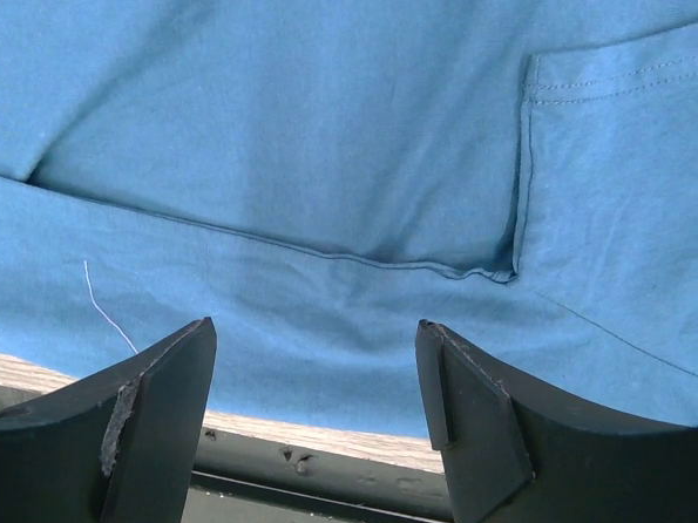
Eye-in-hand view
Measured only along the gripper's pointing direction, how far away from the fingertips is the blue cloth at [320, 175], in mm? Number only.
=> 88
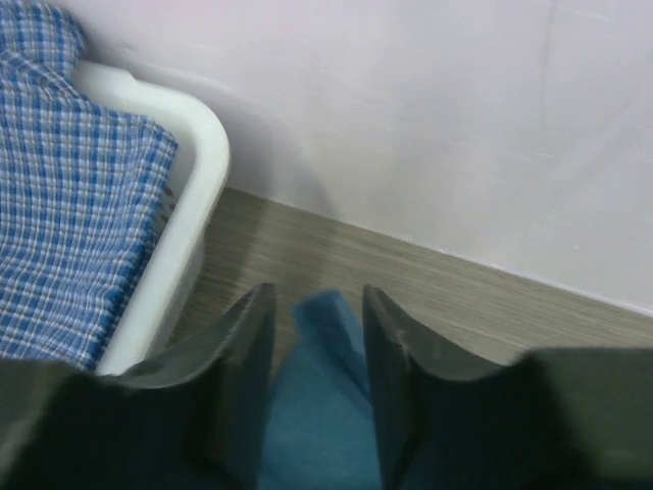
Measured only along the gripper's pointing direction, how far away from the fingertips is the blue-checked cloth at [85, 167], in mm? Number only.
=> 46
